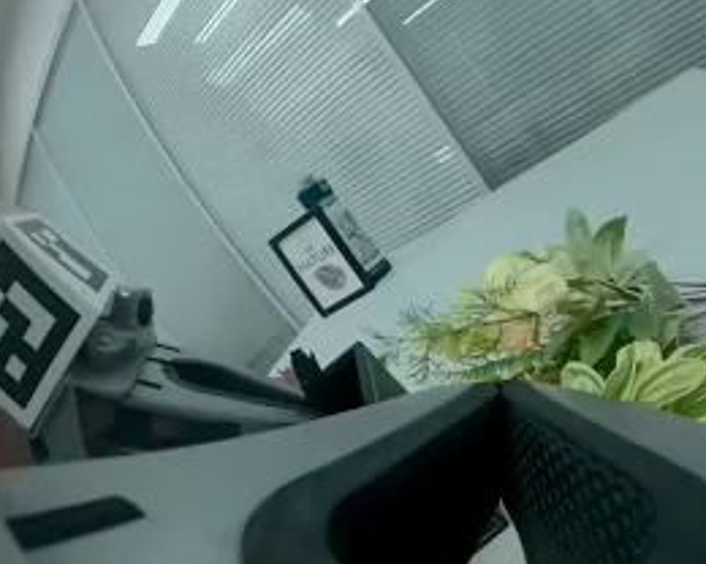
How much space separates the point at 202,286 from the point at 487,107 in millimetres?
1650

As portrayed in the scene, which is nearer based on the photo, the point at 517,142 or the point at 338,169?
the point at 517,142

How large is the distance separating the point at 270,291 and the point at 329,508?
72.30 inches

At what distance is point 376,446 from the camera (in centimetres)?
8.4

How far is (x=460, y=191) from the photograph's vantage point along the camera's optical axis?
1.163 m

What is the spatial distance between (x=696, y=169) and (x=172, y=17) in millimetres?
1717

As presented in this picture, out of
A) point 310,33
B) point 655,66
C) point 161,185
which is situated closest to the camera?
point 655,66

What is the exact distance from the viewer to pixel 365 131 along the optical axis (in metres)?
1.212

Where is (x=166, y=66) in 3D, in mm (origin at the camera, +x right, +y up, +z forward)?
(-771, 776, 1497)

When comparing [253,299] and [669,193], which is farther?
[253,299]

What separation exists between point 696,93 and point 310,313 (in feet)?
5.298

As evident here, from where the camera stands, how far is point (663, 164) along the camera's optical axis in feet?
1.223

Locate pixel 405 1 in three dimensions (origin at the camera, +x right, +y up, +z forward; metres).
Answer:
(0.096, 0.738, 0.933)

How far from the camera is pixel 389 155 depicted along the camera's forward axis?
1215 mm

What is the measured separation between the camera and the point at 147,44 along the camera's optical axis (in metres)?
1.499

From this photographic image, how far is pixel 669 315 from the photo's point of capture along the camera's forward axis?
7.03 inches

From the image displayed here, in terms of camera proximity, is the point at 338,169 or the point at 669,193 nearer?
the point at 669,193

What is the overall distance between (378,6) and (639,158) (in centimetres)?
87.6

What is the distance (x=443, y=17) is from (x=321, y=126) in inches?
20.74

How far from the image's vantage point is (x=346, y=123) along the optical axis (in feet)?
4.036

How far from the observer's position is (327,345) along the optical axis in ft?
2.543

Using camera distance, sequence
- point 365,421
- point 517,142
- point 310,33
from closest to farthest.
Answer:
1. point 365,421
2. point 517,142
3. point 310,33

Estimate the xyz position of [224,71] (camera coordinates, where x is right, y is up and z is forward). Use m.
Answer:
(-0.489, 0.697, 1.365)
